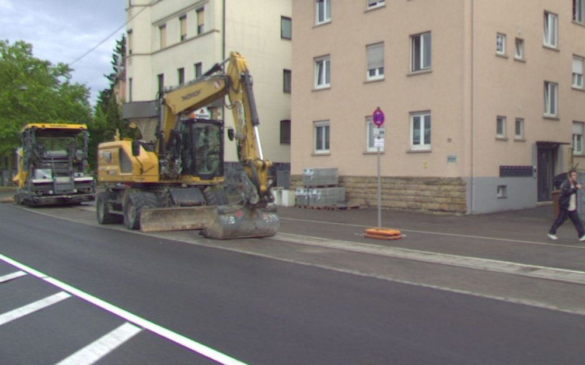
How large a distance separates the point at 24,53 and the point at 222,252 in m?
51.4

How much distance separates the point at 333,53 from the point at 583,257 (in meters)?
16.1

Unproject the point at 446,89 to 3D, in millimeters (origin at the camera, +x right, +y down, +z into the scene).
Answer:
(5280, -3108, 19343)

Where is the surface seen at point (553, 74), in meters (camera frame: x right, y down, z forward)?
(10.40, -4.19, 21.86)

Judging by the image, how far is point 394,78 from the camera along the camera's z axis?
21454mm

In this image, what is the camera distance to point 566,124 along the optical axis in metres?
22.5

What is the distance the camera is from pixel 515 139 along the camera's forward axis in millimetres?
20413

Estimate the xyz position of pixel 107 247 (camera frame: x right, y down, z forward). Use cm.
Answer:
(-429, 148, 1476)

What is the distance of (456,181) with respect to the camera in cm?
1901

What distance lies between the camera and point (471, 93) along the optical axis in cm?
1895

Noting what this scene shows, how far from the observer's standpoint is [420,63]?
66.9ft

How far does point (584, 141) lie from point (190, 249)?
58.7ft

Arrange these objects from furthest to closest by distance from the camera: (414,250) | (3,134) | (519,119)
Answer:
(3,134) → (519,119) → (414,250)

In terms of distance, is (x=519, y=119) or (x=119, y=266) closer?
(x=119, y=266)

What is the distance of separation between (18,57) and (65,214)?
33397 millimetres

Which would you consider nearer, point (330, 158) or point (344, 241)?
point (344, 241)

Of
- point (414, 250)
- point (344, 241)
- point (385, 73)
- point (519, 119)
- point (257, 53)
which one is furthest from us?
point (257, 53)

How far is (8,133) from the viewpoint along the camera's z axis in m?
54.8

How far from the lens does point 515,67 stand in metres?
20.4

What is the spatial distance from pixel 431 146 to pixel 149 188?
9.42 m

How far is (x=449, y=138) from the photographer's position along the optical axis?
63.1 feet

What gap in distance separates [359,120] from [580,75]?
980cm

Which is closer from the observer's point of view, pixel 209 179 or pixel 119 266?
pixel 119 266
